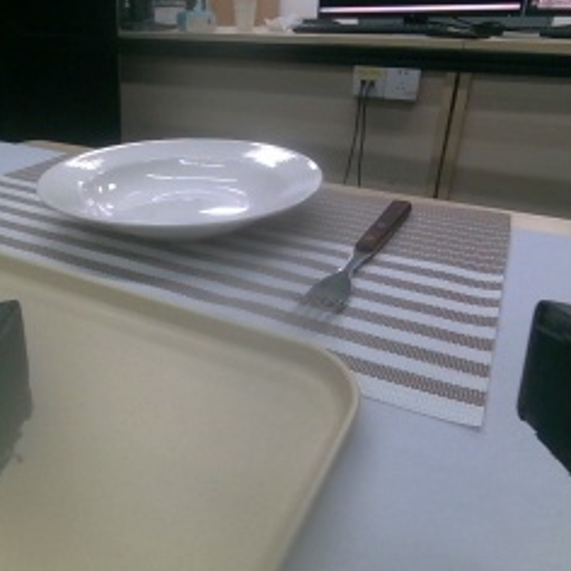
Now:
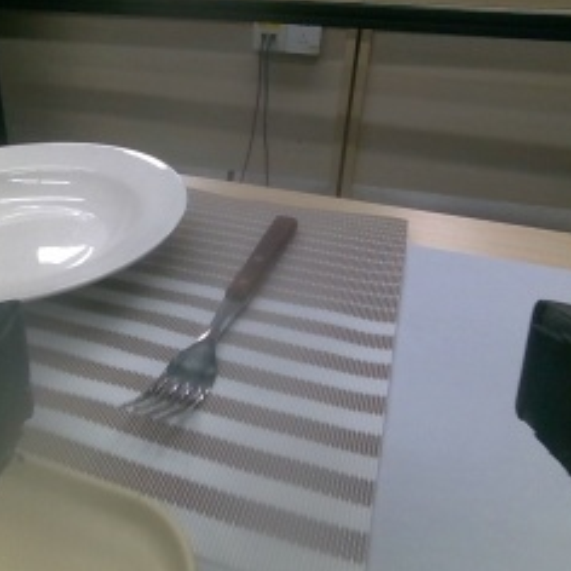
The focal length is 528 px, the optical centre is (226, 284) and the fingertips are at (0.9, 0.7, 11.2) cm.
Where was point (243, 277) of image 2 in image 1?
[370, 235]
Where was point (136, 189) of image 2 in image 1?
[279, 172]
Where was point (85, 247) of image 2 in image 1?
[238, 207]
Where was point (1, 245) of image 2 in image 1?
[172, 203]
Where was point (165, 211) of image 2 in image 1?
[302, 186]
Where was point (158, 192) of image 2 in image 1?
[297, 174]
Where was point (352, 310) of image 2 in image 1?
[464, 265]
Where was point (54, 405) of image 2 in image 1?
[225, 303]
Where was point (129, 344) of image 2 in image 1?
[277, 273]
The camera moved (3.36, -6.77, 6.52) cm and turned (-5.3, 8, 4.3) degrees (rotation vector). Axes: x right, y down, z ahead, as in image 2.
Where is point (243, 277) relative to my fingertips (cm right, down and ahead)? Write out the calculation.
Match in image 1: (370, 235)
Lens distortion: small
Corrected for the turn = (370, 235) rotated by (5.3, -8, -4.3) degrees = (289, 179)
Parallax in y = 179 - 277 = -98 px
Pixels from centre = 179 - 284 = -105 px
Depth = (focal length × move down - pixels from centre × move ahead) / parallax = (528 × (-6.77) - (-105) × 6.52) / (-98) = (-3574.56 - (-684.6)) / (-98) = -2889.96 / (-98) = 29.5 cm
Right of the camera = (x - centre x) × depth / focal length = (243 - 226) × 29.5 / 528 = 0.9 cm
Down from the camera = (y - centre y) × depth / focal length = (277 - 284) × 29.5 / 528 = -0.4 cm
From the fingertips = (right, down, depth) - fingertips = (0.9, -0.4, 29.5) - (0.9, 0.7, 11.2) = (0.0, -1.1, 18.3) cm
Between the fingers? no
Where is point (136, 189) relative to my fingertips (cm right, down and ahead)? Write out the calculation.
Match in image 1: (279, 172)
Lens distortion: small
Corrected for the turn = (279, 172) rotated by (5.3, -8, -4.3) degrees = (195, 119)
Parallax in y = 119 - 189 = -70 px
Pixels from centre = 119 - 284 = -165 px
Depth = (focal length × move down - pixels from centre × move ahead) / parallax = (528 × (-6.77) - (-165) × 6.52) / (-70) = (-3574.56 - (-1075.8)) / (-70) = -2498.76 / (-70) = 35.7 cm
Right of the camera = (x - centre x) × depth / focal length = (136 - 226) × 35.7 / 528 = -6.1 cm
Down from the camera = (y - centre y) × depth / focal length = (189 - 284) × 35.7 / 528 = -6.4 cm
From the fingertips = (right, down, depth) - fingertips = (-6.1, -6.4, 35.7) - (0.9, 0.7, 11.2) = (-7.0, -7.1, 24.5) cm
Between the fingers? no
